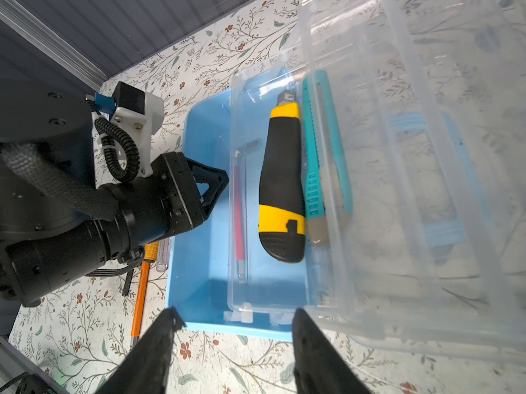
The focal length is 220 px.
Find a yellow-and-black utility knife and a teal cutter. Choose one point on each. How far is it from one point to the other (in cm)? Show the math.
Yellow-and-black utility knife: at (281, 179), depth: about 19.2 cm
Teal cutter: at (314, 179), depth: about 18.2 cm
Offset across the image: about 2.5 cm
Depth offset = 19.2 - 18.2 = 1.0 cm
Distance = sqrt(offset across the image^2 + depth offset^2) = sqrt(2.5^2 + 1.0^2) = 2.7 cm
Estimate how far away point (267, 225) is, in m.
0.18
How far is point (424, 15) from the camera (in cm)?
26.8
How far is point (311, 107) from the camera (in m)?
0.21
